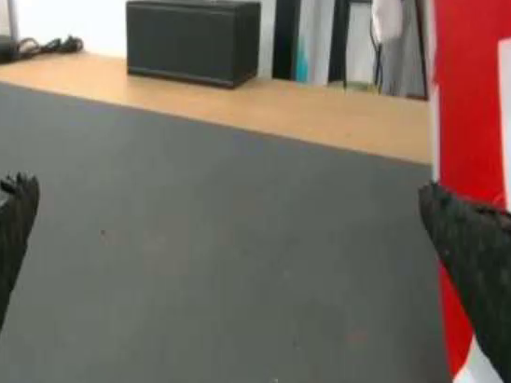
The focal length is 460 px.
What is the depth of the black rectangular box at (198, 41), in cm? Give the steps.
Physical size ≈ 22.6 cm
Opposite edges: (127, 38), (258, 45)
Size in the image = √((258 − 127)² + (45 − 38)²) = 131 px
Distance = focal length × physical size ÷ size in the image = 460 × 22.6 ÷ 131 = 79.4 cm
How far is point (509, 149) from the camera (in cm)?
15.2
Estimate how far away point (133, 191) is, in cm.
42.3
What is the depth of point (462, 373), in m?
0.178
